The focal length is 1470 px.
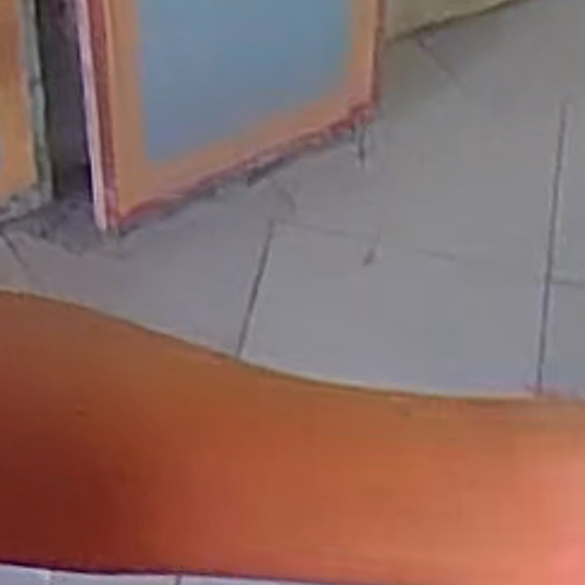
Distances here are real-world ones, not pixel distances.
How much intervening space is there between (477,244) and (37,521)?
5.827 ft

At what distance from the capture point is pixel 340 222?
2.209m

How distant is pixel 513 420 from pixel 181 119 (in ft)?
5.215

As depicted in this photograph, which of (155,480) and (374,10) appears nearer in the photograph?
(155,480)

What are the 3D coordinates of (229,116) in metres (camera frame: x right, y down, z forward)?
(-0.087, -0.242, 2.025)

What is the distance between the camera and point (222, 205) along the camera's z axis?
6.960ft

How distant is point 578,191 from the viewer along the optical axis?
7.543 ft

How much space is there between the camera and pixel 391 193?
2.239 meters

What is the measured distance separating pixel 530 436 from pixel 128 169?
63.13 inches

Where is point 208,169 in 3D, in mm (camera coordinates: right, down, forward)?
(-119, -173, 2062)

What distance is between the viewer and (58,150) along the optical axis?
6.193 feet

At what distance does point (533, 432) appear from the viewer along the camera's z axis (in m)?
0.419

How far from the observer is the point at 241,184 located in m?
2.111

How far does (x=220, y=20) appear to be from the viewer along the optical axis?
1.931 meters

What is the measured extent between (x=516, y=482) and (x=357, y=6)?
5.529 feet

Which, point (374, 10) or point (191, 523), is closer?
point (191, 523)

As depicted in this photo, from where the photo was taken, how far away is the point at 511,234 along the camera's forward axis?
2.248 meters

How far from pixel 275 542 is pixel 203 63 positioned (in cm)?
156.4

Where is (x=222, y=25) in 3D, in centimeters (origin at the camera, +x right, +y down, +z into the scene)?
(-9.2, -35.3, 193.6)

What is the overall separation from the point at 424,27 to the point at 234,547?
1995 mm
